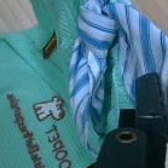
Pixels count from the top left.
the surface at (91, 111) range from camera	10.8 cm.
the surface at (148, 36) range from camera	9.1 cm.
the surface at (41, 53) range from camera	24.4 cm.
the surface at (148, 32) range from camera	9.1 cm.
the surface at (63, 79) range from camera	23.1 cm.
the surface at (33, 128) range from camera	21.9 cm.
